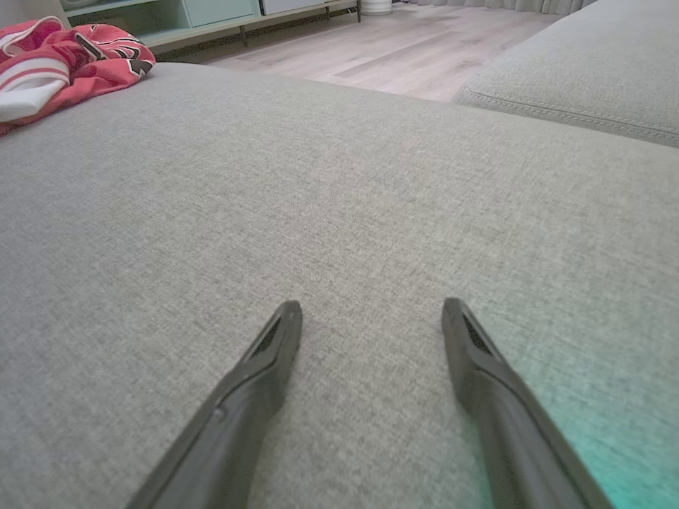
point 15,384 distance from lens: 0.104 metres
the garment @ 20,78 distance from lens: 0.289 metres
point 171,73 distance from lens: 0.393 metres
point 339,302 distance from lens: 0.110 metres
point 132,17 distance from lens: 1.862 metres
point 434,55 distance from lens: 1.879 metres
